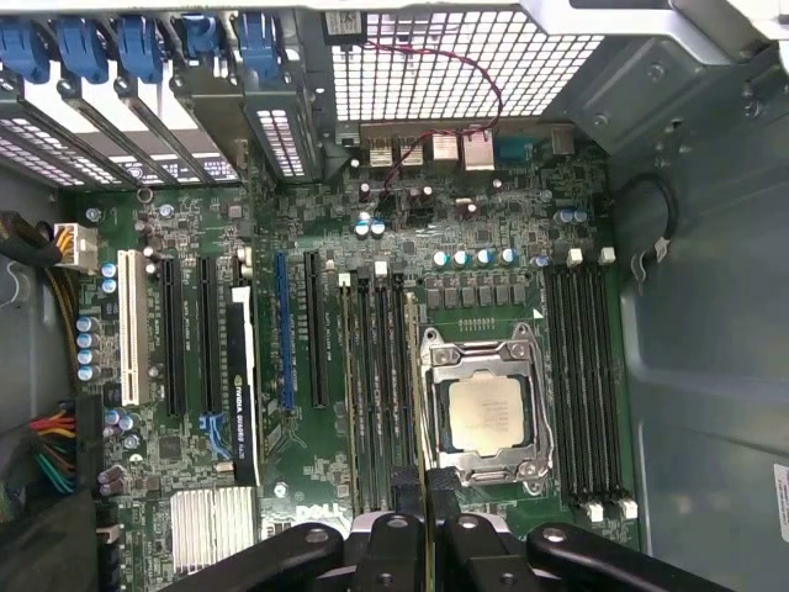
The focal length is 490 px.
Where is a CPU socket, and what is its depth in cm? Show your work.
Position in the image: (483, 387)
Opposite edges: (482, 342), (493, 483)
Apparent span = sqrt((493 - 482)**2 + (483 - 342)**2) = 141 px
Actual span ~ 8.3 cm
Depth = focal length * actual span / apparent span = 490 * 8.3 / 141 = 28.8 cm
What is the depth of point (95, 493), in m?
0.264
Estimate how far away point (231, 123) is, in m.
0.206
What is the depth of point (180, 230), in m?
0.286
